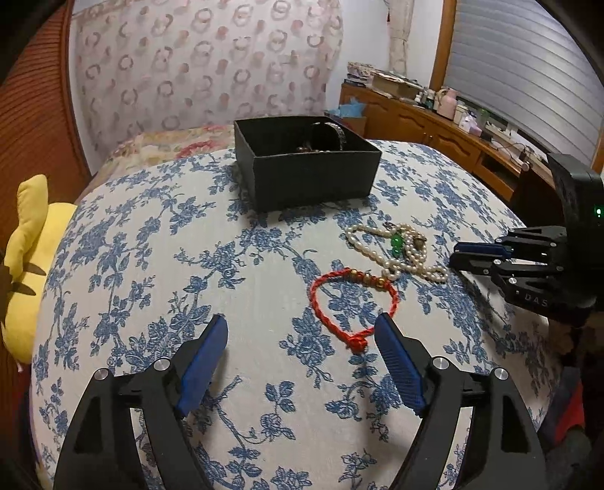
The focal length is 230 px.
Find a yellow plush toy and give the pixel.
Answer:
(26, 264)

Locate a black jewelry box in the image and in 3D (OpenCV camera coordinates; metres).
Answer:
(313, 181), at (0.011, -0.069, 0.204)

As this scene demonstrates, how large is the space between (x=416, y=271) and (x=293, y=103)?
2.158 meters

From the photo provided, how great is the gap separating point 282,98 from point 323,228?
6.810 feet

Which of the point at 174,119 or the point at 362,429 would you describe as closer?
the point at 362,429

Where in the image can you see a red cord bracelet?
[314, 298]

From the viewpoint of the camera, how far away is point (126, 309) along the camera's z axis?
0.433 ft

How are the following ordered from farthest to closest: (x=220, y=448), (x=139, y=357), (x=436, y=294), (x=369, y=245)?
(x=369, y=245)
(x=436, y=294)
(x=139, y=357)
(x=220, y=448)

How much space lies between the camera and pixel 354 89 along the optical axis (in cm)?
167.9

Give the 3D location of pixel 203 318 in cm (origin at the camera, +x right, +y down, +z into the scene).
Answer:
(-6.4, 4.0, 13.8)

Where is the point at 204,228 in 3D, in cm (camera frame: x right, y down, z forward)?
(-8.6, -2.5, 19.3)

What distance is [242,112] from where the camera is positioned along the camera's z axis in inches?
67.47

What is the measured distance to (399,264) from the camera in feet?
0.584

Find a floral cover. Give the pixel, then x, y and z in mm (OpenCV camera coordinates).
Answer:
(162,143), at (-743, -606, 973)

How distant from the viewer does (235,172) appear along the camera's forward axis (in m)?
0.261

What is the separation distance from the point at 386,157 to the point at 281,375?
35.2 centimetres

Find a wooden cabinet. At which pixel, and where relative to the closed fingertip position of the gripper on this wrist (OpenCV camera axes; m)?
(434, 128), offset (0.855, -0.858, 1.015)

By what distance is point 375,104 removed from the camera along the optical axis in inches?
60.23

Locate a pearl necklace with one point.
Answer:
[368, 249]

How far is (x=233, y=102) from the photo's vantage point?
5.282 feet

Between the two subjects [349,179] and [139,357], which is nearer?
[139,357]

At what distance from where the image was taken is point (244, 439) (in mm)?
92

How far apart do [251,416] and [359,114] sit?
209.3cm
